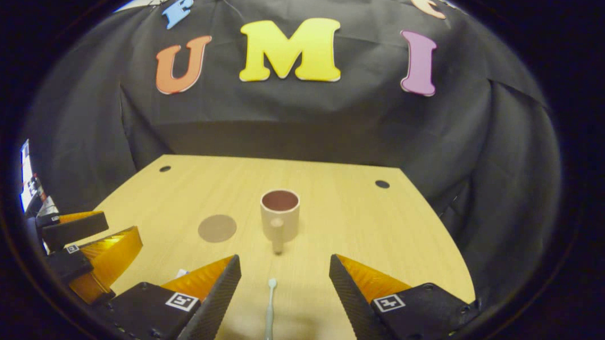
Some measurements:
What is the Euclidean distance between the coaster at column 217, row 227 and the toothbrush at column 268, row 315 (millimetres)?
About 249 millimetres
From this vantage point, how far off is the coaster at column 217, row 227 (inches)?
About 15.8 inches
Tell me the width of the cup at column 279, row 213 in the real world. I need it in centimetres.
About 6.6 centimetres
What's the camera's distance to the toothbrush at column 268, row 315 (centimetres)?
About 22.7 centimetres
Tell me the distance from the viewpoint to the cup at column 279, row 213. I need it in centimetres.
About 31.2 centimetres
